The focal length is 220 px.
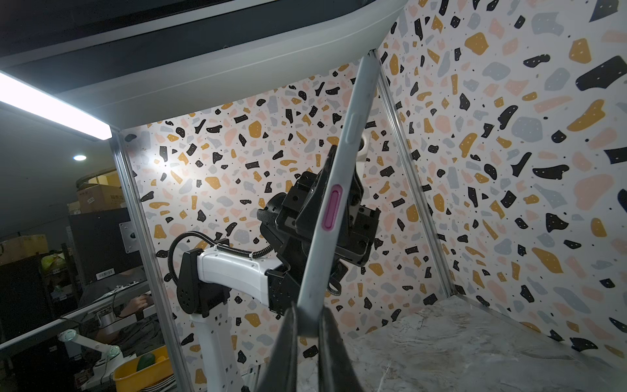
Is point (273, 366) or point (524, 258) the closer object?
point (273, 366)

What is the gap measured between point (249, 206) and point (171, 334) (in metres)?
0.485

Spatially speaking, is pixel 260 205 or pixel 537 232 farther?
pixel 260 205

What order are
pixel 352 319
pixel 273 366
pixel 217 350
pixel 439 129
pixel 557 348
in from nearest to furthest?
1. pixel 273 366
2. pixel 217 350
3. pixel 557 348
4. pixel 439 129
5. pixel 352 319

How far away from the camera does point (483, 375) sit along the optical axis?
1.626 feet

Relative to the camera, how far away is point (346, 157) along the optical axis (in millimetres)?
110

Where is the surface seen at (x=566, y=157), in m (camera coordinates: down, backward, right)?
(-0.066, -0.429, 0.502)

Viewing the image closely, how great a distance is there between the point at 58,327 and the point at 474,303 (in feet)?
4.400

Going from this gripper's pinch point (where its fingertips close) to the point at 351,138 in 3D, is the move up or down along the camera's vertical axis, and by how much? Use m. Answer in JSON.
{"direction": "up", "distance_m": 0.077}

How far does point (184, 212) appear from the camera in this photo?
82.1 cm

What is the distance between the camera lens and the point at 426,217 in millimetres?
871

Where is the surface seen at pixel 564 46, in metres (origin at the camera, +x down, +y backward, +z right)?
(-0.247, -0.394, 0.457)

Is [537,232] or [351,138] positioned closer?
[351,138]

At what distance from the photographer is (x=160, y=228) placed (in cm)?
80.3

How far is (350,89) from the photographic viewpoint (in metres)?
0.921

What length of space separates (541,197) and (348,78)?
72.4 centimetres

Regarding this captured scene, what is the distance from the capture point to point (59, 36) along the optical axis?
1.568 meters

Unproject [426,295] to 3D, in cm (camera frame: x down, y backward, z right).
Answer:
(37.6, -86.9, 46.5)

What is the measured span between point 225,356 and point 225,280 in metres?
0.192

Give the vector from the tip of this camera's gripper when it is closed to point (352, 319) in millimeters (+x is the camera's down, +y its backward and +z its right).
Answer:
(398, -745, 167)

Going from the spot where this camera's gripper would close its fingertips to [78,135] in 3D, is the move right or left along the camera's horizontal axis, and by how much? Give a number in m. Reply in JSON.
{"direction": "left", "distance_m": 0.670}

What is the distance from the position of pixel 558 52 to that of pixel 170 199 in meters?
1.087

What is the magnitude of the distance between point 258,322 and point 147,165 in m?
0.682

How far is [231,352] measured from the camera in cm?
47.4

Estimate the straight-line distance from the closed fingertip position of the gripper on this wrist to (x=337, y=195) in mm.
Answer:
53

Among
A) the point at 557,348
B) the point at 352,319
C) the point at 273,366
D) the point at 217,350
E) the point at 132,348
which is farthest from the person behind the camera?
the point at 132,348

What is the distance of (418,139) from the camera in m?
0.815
